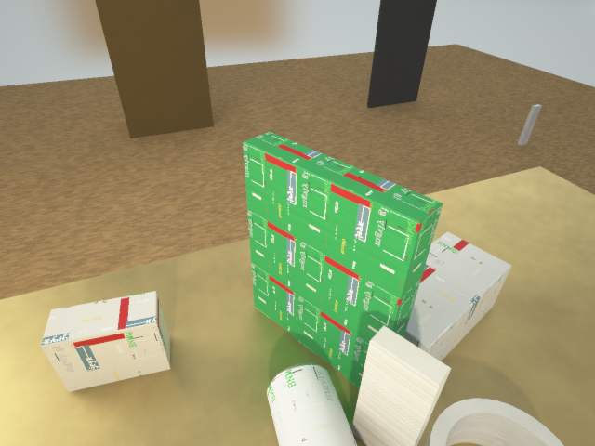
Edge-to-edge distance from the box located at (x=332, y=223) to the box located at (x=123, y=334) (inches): 3.5 inches
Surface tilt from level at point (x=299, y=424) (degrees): 27 degrees
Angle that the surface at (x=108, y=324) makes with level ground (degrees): 0 degrees
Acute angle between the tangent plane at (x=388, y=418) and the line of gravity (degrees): 0 degrees
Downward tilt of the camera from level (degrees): 37 degrees
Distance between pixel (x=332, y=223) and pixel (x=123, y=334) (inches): 7.6 inches
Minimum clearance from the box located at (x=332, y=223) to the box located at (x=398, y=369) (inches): 0.7 inches
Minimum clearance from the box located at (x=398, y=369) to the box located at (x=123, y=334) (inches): 6.6 inches
